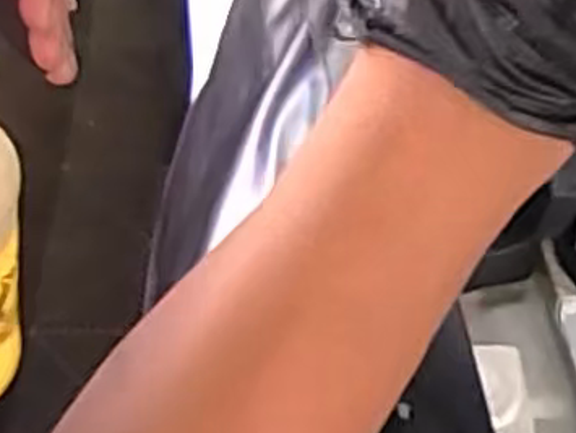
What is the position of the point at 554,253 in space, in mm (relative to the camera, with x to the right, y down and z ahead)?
(155, 21, 628)

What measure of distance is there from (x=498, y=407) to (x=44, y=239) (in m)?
1.535

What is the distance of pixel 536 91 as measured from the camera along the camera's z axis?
0.680 ft

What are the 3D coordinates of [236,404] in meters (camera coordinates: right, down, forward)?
(-0.013, 0.047, 0.268)

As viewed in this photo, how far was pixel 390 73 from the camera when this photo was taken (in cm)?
21.7

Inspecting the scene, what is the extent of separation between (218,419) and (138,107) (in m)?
2.237

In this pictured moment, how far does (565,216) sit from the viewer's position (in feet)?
2.020

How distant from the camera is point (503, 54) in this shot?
202mm

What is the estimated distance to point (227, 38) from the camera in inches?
30.89

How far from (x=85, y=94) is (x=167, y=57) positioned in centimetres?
24.2

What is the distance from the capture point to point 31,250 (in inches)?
77.54

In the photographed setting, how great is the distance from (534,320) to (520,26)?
1.584 ft

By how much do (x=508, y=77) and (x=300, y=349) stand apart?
8.7 centimetres

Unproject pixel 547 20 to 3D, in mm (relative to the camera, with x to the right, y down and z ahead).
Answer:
(49, -37, 197)

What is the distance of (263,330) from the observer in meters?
0.258

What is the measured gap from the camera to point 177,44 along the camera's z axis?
267.7 cm

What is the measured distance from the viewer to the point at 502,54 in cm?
20.2
